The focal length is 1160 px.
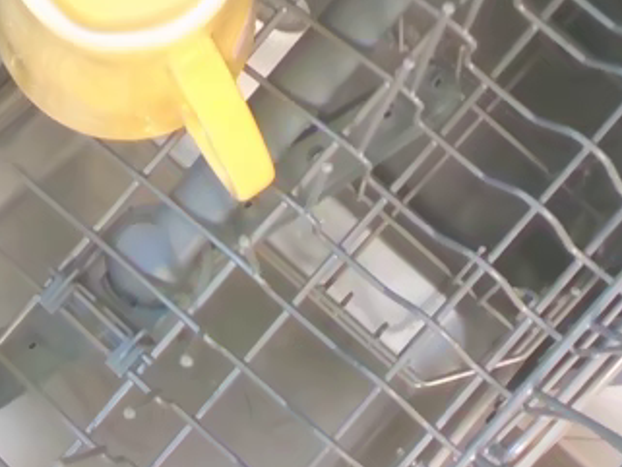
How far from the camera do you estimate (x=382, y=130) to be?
0.529 metres

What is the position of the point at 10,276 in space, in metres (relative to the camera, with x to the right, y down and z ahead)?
(-0.211, 0.029, 0.803)

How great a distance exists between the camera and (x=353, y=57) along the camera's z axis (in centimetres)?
49.9

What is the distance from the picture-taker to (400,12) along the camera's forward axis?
501 mm

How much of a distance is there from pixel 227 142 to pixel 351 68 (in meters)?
0.091

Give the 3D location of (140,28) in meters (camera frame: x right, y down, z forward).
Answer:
(-0.056, -0.067, 0.384)

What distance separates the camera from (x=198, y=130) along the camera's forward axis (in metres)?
0.439

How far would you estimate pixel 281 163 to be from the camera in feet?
1.668

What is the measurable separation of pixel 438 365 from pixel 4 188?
0.330 metres

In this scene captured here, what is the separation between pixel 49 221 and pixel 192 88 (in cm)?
43.5

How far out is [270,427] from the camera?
79.9 cm

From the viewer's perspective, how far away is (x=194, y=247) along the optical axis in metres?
0.494

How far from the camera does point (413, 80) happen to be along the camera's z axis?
51.1 cm

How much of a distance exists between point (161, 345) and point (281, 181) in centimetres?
8.9

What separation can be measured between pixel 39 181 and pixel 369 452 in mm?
304

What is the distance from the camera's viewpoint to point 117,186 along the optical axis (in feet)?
2.736

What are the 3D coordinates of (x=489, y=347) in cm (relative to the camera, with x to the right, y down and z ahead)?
(12.7, 8.2, 84.0)
